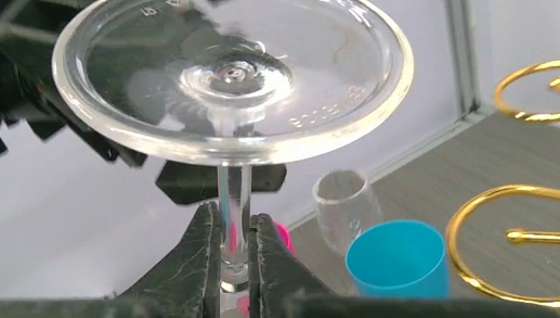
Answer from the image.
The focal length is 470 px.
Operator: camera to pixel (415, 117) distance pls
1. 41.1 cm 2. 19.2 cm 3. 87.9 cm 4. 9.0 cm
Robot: 3
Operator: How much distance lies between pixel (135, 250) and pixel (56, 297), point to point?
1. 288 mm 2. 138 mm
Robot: 2
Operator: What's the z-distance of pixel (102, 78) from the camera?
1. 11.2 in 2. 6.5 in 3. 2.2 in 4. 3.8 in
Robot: 4
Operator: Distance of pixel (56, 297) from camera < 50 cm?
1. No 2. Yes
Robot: 1
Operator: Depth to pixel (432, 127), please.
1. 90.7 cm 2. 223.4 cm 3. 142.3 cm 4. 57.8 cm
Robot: 1
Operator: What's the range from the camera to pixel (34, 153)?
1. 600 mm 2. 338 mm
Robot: 1
